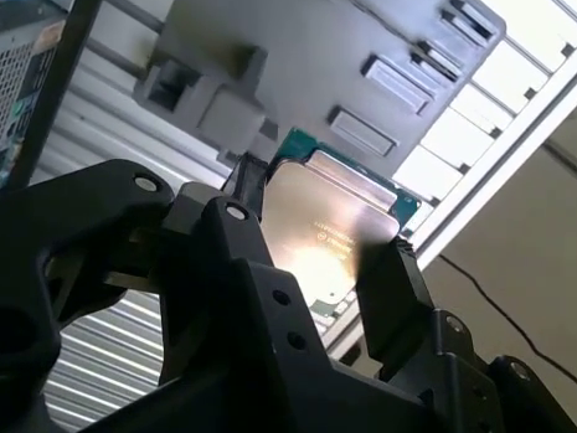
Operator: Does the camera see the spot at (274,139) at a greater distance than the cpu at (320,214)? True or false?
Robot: true
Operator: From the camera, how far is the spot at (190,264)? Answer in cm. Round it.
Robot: 10
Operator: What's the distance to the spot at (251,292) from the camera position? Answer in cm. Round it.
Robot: 8
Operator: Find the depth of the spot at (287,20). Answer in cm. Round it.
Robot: 37
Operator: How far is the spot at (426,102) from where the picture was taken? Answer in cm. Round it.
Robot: 39
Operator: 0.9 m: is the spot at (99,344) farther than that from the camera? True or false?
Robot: false
